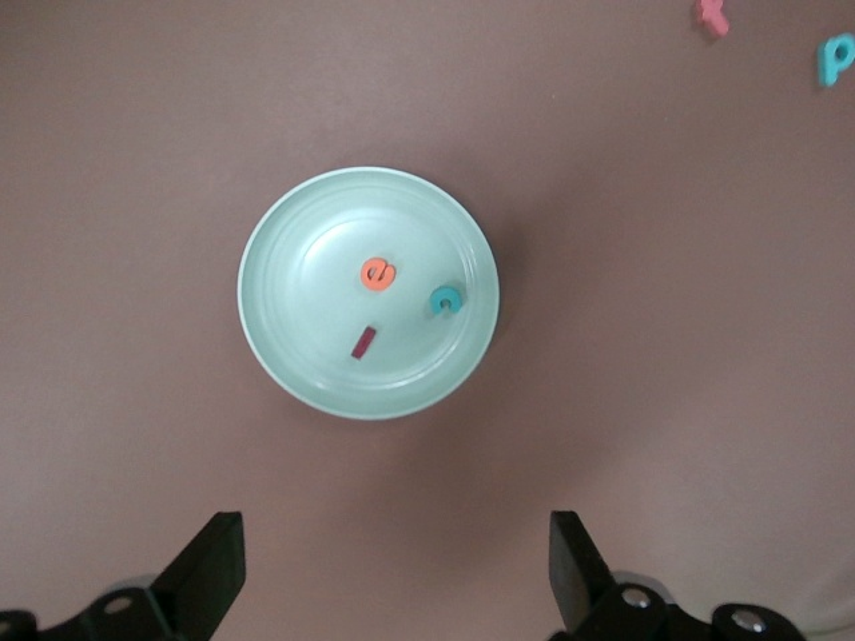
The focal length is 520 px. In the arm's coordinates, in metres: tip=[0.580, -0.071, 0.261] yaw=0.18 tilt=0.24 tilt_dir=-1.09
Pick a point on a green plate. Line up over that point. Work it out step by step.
Green plate: at (301, 367)
Spot straight below the gripper: (393, 301)
Gap right in the picture ≈ -0.076 m
Gap up in the picture ≈ -0.049 m
Picture right, in the arm's axes = (cos(yaw), sin(yaw)) = (cos(0.18), sin(0.18)) = (0.984, 0.179)
Picture up, in the arm's axes = (-sin(yaw), cos(yaw)) = (-0.179, 0.984)
Move = gap right × picture right + gap up × picture up = -0.076 × (0.984, 0.179) + (-0.049) × (-0.179, 0.984) = (-0.066, -0.062) m
New position = tip + move = (0.580, -0.071) + (-0.066, -0.062) = (0.514, -0.133) m
Distance to move = √((-0.066)² + (-0.062)²) = 0.091 m
Lined up before moving (within 0.02 m)? 0.091 ≥ 0.02, so no
